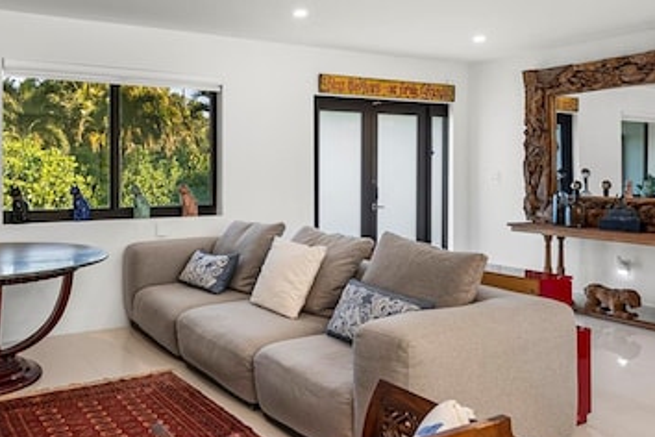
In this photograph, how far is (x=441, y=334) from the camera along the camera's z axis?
2530 millimetres

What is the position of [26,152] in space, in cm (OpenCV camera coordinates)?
(-221, -48, 428)

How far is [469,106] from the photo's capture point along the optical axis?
693cm

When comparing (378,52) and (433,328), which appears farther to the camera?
(378,52)

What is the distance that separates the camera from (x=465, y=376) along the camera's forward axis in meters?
2.58

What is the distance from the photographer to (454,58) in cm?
653

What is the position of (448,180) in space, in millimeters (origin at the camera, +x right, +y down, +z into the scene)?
(1258, -421, 6906)

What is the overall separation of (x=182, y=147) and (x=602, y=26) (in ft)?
11.4

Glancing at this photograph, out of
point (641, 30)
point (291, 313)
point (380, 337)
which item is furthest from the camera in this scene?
point (641, 30)

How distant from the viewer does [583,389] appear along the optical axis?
11.0 ft

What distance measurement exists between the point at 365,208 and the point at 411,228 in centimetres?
70

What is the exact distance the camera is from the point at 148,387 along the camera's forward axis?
11.5ft

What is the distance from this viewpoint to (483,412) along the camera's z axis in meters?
2.64

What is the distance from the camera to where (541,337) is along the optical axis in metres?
2.86

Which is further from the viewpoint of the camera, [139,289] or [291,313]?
[139,289]

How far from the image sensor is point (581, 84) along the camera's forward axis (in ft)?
19.2

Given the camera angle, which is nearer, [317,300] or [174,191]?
[317,300]

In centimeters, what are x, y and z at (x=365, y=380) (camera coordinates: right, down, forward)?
(13, 63, 255)

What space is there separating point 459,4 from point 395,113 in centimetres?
218

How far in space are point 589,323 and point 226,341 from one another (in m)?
3.46

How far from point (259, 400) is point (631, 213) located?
12.5 ft

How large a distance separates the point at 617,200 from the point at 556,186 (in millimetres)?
546

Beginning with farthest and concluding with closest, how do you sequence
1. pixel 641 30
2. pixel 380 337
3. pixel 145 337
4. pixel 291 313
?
pixel 641 30 → pixel 145 337 → pixel 291 313 → pixel 380 337
